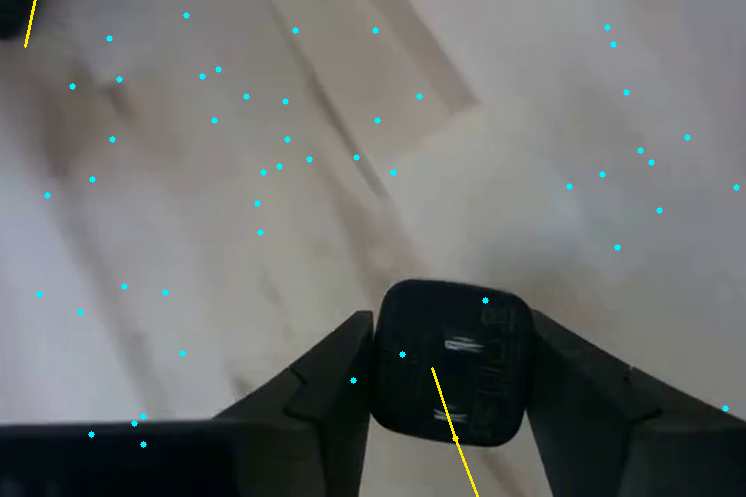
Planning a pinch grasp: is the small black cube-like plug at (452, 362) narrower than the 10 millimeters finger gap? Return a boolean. False
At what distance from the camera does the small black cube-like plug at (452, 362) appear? About 93 millimeters
